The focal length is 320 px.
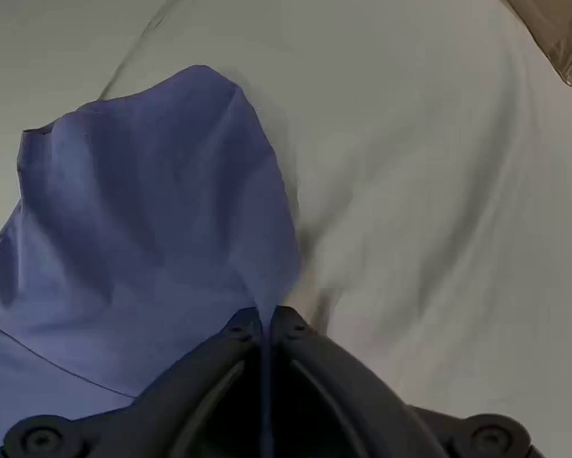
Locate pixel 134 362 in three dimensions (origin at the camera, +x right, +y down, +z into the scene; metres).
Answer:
(-0.072, 0.068, 0.138)

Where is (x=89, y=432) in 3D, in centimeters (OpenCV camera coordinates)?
(-3.8, 4.4, 4.9)

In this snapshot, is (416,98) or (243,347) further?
(416,98)

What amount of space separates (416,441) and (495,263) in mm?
138

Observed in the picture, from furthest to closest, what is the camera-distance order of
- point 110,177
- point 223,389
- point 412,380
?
1. point 110,177
2. point 412,380
3. point 223,389

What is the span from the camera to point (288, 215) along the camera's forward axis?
6.34 inches

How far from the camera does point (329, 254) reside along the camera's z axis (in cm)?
15.7

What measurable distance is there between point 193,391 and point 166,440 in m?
0.016

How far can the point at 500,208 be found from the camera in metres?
0.164

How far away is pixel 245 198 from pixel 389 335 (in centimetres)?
9.9

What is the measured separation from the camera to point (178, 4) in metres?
0.221

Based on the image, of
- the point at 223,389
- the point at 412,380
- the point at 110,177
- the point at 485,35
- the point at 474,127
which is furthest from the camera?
the point at 485,35

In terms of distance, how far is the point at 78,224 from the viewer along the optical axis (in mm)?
154

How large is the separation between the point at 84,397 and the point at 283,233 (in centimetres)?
13.7

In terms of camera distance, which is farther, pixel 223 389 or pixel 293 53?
pixel 293 53

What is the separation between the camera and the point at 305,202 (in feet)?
0.541

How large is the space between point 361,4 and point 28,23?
36.7 cm

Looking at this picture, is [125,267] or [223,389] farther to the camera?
[125,267]

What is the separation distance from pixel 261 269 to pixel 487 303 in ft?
0.397

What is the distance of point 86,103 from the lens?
7.22 inches

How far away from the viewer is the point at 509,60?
204 millimetres

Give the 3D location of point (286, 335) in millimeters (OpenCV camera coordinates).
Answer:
(0, 32, 92)

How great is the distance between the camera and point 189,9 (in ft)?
0.716
